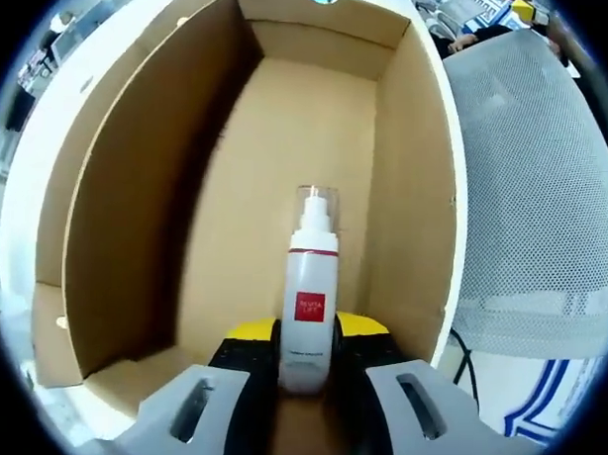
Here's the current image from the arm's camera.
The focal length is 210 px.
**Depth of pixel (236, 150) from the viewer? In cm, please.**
14.7

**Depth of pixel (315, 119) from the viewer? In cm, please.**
15.8

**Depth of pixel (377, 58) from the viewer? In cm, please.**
14.0

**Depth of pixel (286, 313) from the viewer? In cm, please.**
10.3

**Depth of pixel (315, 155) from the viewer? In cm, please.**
15.4

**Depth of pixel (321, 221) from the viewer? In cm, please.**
12.6

